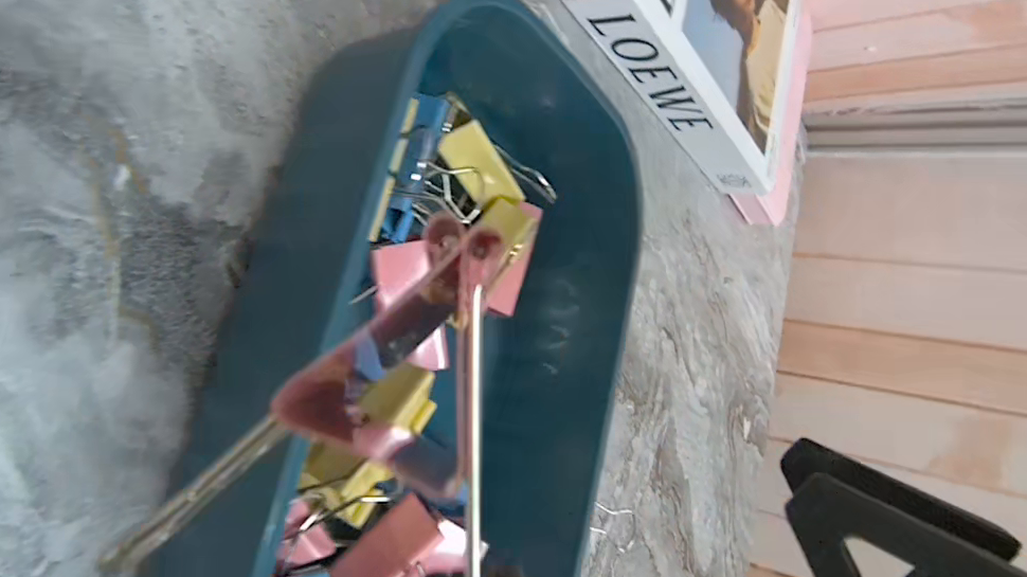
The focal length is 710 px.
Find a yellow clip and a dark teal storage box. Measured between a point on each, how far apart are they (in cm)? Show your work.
Yellow clip: pixel (470, 156), depth ≈ 28.8 cm
Dark teal storage box: pixel (484, 54), depth ≈ 26.9 cm
Difference in the image plane ≈ 3.6 cm
Depth difference = 28.8 - 26.9 = 1.9 cm
Distance = √(difference in the image plane² + depth difference²) = √(3.6² + 1.9²) = 4.1 cm
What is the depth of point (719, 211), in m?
0.57
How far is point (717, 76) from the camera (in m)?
0.45
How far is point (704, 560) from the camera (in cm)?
57.5
